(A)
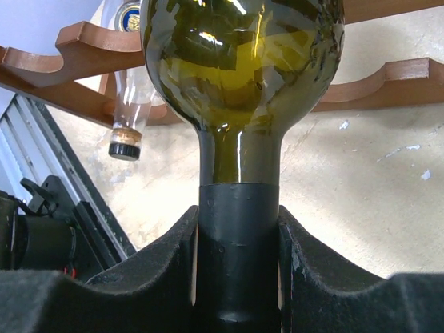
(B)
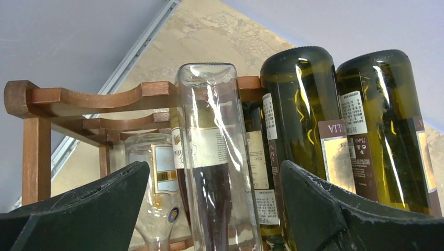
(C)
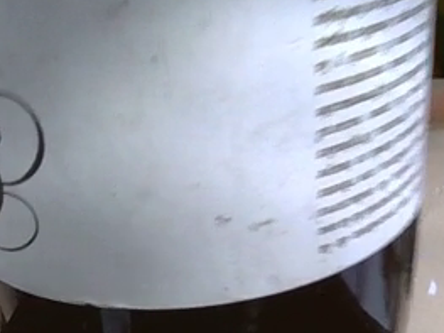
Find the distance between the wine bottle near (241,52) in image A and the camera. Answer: 106 millimetres from the camera.
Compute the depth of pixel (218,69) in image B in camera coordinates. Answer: I'd say 215 millimetres.
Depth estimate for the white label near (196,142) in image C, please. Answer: Somewhere near 93 millimetres.
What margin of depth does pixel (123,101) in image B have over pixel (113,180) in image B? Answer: Pixel (123,101) in image B is 121 millimetres farther back.
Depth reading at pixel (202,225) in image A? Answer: About 114 millimetres from the camera.
